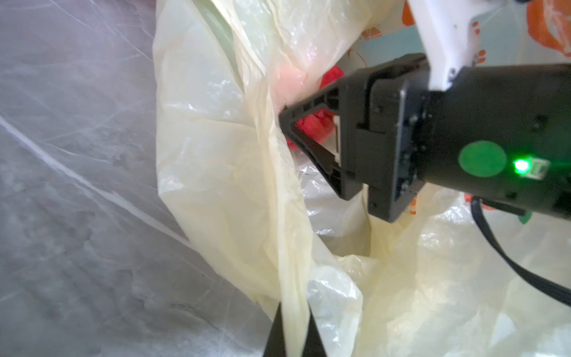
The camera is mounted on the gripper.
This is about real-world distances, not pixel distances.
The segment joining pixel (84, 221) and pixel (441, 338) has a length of 21 centimeters.
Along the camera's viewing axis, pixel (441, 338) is 11 centimeters out.
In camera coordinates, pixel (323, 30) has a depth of 14 centimeters.
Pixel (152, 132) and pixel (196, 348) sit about 14 centimeters from each other.
